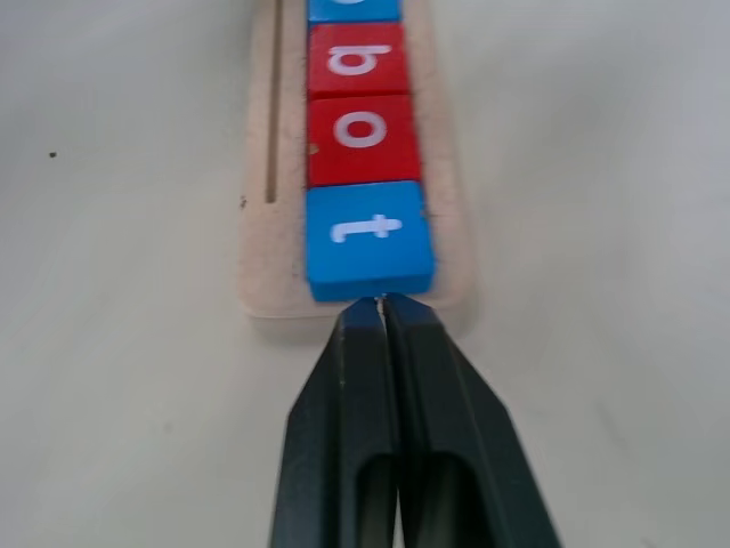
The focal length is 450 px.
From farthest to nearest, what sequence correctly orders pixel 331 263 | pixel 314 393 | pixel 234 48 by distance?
pixel 234 48, pixel 331 263, pixel 314 393

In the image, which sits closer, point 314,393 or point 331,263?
point 314,393

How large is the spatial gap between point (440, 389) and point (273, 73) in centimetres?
11.8

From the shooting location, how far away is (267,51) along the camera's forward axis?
146mm

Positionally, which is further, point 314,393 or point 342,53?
point 342,53

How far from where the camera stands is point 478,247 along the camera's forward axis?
4.99 inches

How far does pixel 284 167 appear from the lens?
0.126 meters

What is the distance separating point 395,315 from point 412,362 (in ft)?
0.059

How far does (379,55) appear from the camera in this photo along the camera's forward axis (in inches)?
5.34

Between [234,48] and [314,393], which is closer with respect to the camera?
[314,393]

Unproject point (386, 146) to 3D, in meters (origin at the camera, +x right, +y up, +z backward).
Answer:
(0.007, 0.034, -0.122)

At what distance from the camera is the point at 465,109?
0.484ft

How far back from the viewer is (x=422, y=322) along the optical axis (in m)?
0.079

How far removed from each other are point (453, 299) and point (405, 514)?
59mm

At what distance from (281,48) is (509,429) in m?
0.135

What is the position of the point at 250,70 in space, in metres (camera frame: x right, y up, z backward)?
(-0.039, 0.073, -0.159)

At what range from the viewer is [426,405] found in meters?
0.062

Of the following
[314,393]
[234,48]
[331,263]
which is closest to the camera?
[314,393]

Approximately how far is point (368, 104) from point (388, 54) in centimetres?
2.1

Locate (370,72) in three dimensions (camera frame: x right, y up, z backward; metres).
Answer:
(0.003, 0.060, -0.133)

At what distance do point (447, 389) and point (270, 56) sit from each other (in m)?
0.126

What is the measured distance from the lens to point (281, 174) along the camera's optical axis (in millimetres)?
125

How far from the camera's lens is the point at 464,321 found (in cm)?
11.8
